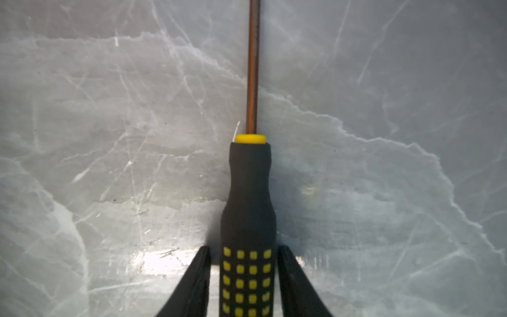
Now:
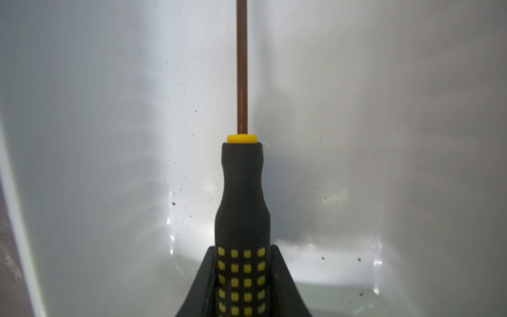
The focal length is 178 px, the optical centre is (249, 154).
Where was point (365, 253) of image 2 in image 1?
out of view
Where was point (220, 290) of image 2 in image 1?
on the gripper
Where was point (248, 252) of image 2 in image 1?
moved
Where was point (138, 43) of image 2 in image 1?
out of view
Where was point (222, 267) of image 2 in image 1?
on the gripper
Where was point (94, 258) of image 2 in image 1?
out of view
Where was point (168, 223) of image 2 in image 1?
out of view
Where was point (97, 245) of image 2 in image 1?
out of view
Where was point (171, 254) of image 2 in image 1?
out of view
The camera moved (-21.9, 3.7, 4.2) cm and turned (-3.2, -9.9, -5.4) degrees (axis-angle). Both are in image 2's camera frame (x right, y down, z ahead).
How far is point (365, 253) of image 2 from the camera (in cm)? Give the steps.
In image 1: out of view, so can't triangulate
Depth ≈ 10.2 cm
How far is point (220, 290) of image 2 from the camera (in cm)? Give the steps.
In image 1: it moves with the camera, so can't triangulate
Depth ≈ 6.6 cm
